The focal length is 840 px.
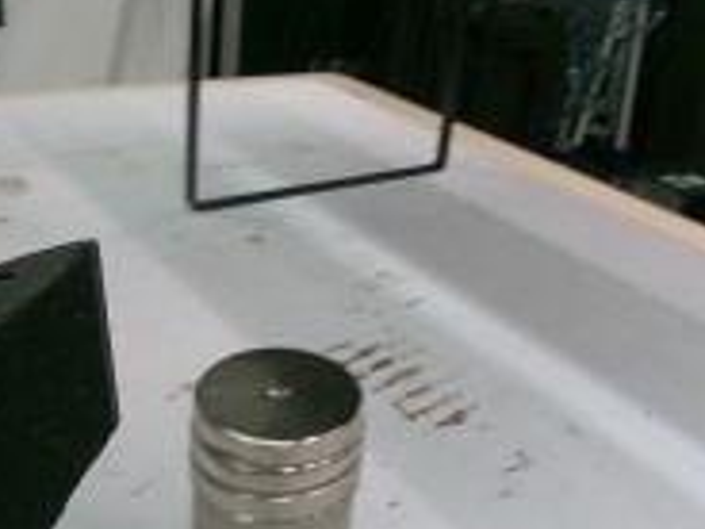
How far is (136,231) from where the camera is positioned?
0.463 m

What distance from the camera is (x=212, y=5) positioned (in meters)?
2.066

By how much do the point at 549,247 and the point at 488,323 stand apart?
111mm

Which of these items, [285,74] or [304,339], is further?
[285,74]

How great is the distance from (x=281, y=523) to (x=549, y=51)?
2.192 meters

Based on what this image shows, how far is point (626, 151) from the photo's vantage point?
2.604m

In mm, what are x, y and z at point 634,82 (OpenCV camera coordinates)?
(882, -569, 2514)

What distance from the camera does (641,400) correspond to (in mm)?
354

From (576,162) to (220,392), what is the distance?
8.704 feet

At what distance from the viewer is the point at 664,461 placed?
317 millimetres

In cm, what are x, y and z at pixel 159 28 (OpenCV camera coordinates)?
(-44.1, -54.5, 193.4)

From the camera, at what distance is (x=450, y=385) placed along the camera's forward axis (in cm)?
35.3

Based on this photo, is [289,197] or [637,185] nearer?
[289,197]

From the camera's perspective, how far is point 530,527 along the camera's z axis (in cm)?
28.0

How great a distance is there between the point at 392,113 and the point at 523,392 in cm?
42.7

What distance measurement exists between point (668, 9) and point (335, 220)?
222.4 cm

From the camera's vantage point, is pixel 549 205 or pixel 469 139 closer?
pixel 549 205

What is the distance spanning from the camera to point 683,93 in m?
2.411

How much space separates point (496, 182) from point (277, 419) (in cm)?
42.9

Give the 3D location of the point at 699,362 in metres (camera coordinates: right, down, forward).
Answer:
(0.166, 0.047, 0.387)

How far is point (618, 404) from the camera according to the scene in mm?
349

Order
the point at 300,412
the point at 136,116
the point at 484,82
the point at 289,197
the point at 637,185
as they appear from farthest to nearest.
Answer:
the point at 484,82
the point at 637,185
the point at 136,116
the point at 289,197
the point at 300,412

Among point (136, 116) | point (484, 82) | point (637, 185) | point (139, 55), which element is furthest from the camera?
point (484, 82)
